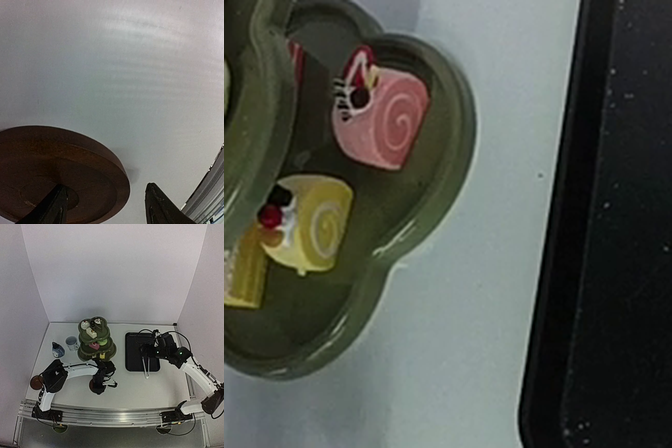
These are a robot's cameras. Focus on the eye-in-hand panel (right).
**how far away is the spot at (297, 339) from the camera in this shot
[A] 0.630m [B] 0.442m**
[B]

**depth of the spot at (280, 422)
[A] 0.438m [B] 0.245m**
[A]

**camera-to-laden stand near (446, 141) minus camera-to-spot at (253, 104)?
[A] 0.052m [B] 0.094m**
[B]

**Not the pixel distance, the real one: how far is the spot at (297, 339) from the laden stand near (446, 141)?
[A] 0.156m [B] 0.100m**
[A]

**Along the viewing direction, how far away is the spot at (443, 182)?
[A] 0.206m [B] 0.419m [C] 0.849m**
[B]

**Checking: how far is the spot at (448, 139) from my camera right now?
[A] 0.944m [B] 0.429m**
[B]

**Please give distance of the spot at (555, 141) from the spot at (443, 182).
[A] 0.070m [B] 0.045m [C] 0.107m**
[A]

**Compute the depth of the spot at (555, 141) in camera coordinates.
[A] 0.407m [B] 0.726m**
[A]

